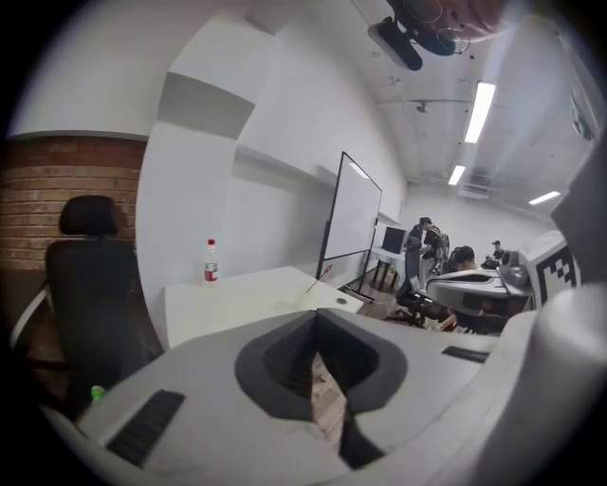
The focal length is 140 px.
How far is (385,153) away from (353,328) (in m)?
2.900

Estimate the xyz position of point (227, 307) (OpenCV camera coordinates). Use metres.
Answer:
(-0.324, 0.276, 0.507)

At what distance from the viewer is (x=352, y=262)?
2.185 meters

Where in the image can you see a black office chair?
(89, 275)

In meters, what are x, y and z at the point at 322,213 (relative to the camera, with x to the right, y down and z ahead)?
(0.169, -0.272, 1.453)

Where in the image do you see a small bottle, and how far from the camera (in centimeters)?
[211,261], 56.5 centimeters

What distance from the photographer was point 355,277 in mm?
2440

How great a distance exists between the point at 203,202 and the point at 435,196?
17.510 feet

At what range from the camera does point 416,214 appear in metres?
3.762

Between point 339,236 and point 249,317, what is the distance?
91.8 cm

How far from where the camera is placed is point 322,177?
113.1cm

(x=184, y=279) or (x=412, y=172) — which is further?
(x=412, y=172)

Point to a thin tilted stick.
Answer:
(322,275)

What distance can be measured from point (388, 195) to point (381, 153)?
851 mm

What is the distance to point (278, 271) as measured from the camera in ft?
3.064

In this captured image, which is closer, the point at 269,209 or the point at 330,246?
the point at 269,209

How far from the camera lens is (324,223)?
1516mm

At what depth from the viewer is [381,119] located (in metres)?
1.801

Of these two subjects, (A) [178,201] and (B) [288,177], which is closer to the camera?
(A) [178,201]

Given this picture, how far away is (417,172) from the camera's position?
322.4cm
